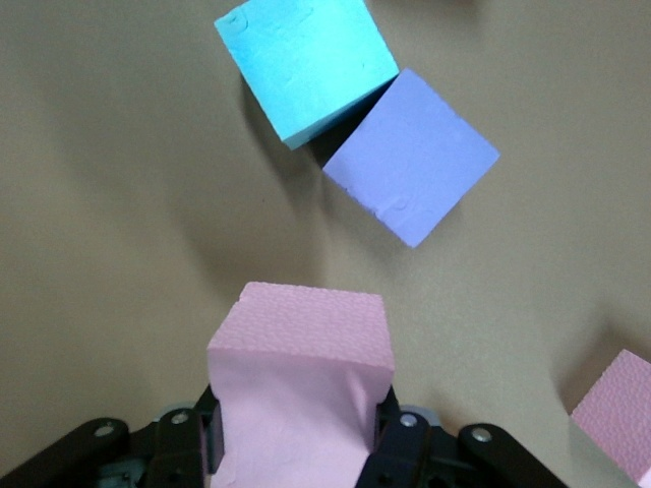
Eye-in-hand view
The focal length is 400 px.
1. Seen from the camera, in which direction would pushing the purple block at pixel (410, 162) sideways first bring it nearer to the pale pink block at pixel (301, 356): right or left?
left
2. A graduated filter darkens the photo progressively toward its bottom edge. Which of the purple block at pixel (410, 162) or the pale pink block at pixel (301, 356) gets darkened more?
the pale pink block
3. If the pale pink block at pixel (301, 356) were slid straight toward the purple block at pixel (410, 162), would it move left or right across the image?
right
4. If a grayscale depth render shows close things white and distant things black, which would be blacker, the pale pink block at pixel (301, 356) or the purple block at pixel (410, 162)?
the purple block
